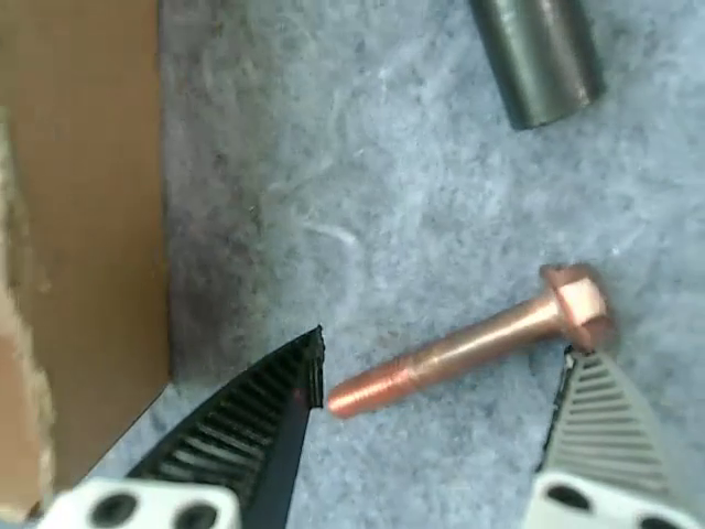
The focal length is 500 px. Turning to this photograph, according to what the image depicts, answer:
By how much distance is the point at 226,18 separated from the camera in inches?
4.57

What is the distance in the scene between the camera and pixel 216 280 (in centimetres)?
14.0

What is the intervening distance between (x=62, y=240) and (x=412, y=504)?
116 millimetres

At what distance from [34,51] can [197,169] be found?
0.05 metres

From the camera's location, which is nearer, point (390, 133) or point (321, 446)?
point (390, 133)

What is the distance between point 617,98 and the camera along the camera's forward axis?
0.327 ft

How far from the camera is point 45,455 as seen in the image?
0.11 metres

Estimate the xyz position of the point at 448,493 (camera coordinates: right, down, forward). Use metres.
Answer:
(0.027, 0.065, 0.141)

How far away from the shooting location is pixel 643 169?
102 mm

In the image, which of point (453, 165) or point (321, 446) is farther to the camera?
point (321, 446)

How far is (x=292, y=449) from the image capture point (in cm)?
10.0

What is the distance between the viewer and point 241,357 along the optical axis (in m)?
0.15

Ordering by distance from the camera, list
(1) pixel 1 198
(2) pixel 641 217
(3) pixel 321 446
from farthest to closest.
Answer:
(3) pixel 321 446, (2) pixel 641 217, (1) pixel 1 198

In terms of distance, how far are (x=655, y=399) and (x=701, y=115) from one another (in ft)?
0.21

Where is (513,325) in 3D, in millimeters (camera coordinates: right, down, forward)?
(38, 15, 117)

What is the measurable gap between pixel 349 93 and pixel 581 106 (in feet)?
0.16

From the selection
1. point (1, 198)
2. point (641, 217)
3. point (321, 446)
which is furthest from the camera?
point (321, 446)

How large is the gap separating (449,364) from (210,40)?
98mm

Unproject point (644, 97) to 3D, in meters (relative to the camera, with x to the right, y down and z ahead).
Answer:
(0.057, -0.033, 0.098)

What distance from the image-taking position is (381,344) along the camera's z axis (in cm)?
13.2

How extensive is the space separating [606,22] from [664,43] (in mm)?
12

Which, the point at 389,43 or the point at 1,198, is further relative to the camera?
the point at 389,43

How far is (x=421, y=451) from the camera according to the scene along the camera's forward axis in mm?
139
